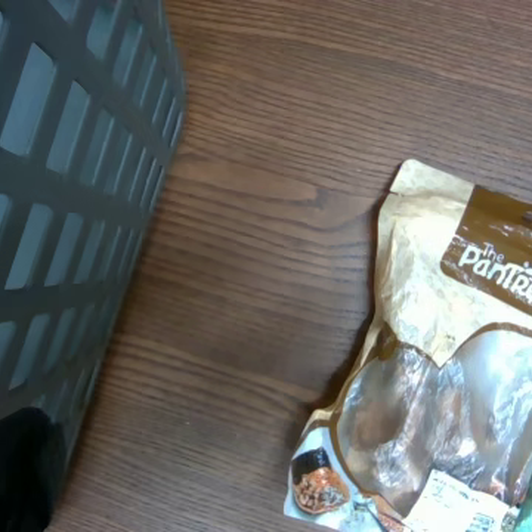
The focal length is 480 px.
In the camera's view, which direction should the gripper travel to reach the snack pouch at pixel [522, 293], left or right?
Right

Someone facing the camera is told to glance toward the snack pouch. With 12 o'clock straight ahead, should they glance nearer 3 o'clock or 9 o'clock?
9 o'clock

